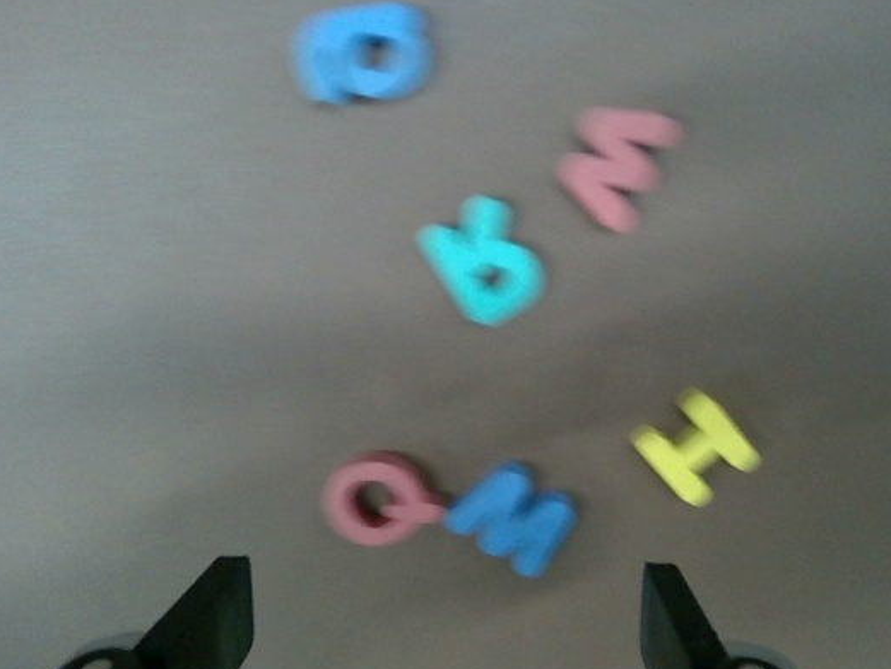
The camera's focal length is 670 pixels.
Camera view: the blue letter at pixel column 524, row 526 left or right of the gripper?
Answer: right
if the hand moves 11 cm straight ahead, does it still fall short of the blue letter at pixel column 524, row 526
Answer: no
